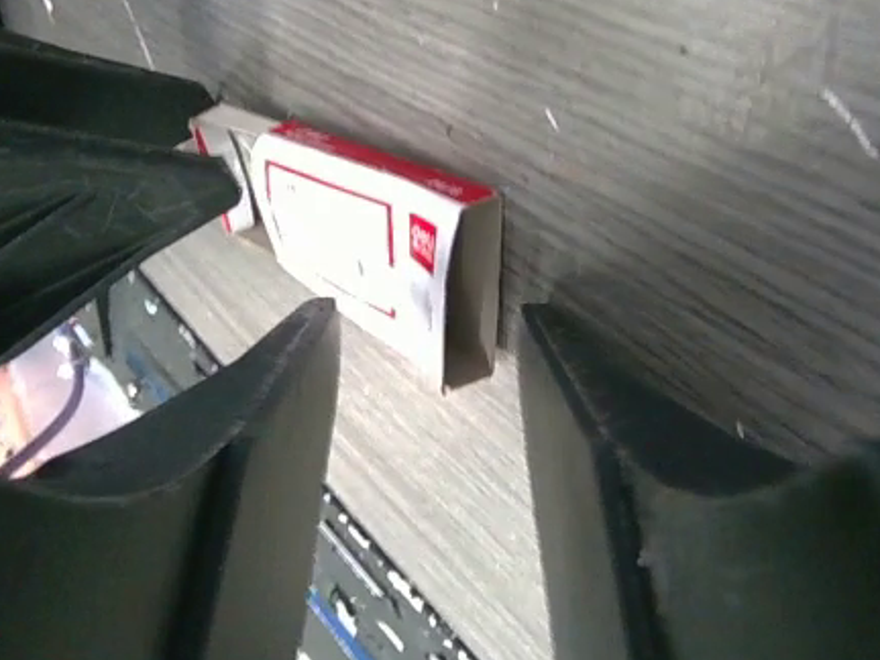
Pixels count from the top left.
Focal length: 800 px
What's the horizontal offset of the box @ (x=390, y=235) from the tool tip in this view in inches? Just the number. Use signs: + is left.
0.3

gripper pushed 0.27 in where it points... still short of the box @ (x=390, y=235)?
Yes.

